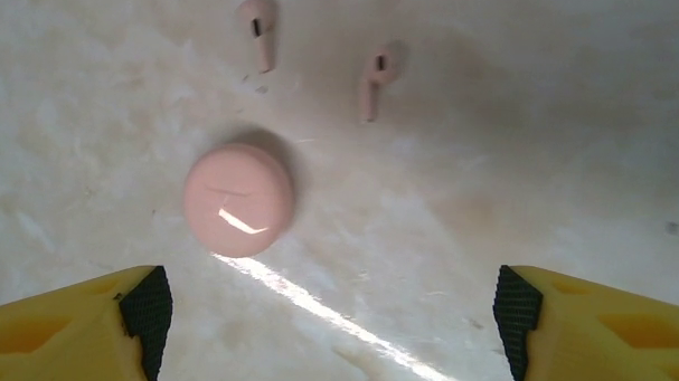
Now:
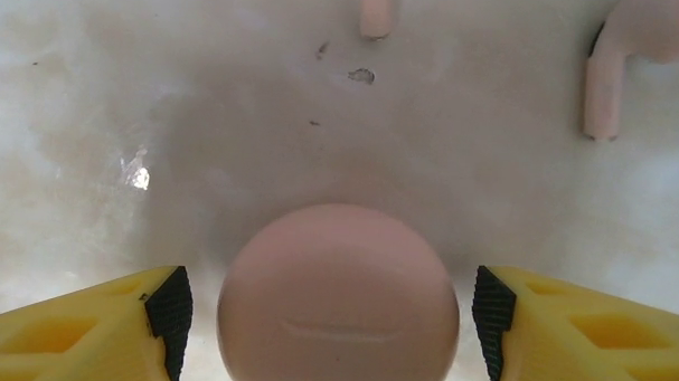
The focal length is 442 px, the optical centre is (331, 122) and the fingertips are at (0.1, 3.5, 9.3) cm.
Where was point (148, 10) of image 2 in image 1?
[179, 60]
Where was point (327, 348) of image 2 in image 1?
[223, 201]
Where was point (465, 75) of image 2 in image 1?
[306, 90]
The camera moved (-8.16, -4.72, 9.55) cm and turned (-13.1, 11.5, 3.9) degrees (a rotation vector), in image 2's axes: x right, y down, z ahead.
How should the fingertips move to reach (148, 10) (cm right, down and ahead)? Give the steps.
Match in image 1: (179, 60)
Lens distortion: small
With the camera's turn undone = (179, 60) rotated by (13.1, -11.5, -3.9) degrees = (48, -45)
Shift in x = 48 - 148 = -100 px
Pixels from centre = 48 - 331 = -283 px
Depth = (focal length · move right - pixels from centre · move ahead) / shift = (442 · (-8.16) - (-283) · 9.55) / (-100) = (-3606.72 - (-2702.65)) / (-100) = -904.07 / (-100) = 9.0 cm
Right of the camera = (x - centre x) · depth / focal length = (148 - 331) · 9.0 / 442 = -3.7 cm
Down from the camera = (y - centre y) · depth / focal length = (10 - 122) · 9.0 / 442 = -2.3 cm
Offset = (right, down, depth) - fingertips = (-3.7, -2.3, 9.0) - (0.1, 3.5, 9.3) = (-3.8, -5.8, -0.3) cm
Would the fingertips close on that exact spot? no
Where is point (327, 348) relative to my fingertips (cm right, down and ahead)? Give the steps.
Match in image 1: (223, 201)
Lens distortion: small
With the camera's turn undone = (223, 201) rotated by (13.1, -11.5, -3.9) degrees = (128, 111)
Shift in y = 111 - 348 = -237 px
Pixels from centre = 111 - 122 = -11 px
Depth = (focal length · move down - pixels from centre · move ahead) / shift = (442 · (-4.72) - (-11) · 9.55) / (-237) = (-2086.24 - (-105.05)) / (-237) = -1981.19 / (-237) = 8.4 cm
Right of the camera = (x - centre x) · depth / focal length = (327 - 331) · 8.4 / 442 = -0.1 cm
Down from the camera = (y - centre y) · depth / focal length = (348 - 122) · 8.4 / 442 = 4.3 cm
Offset = (right, down, depth) - fingertips = (-0.1, 4.3, 8.4) - (0.1, 3.5, 9.3) = (-0.2, 0.8, -0.9) cm
Would the fingertips close on that exact spot? yes
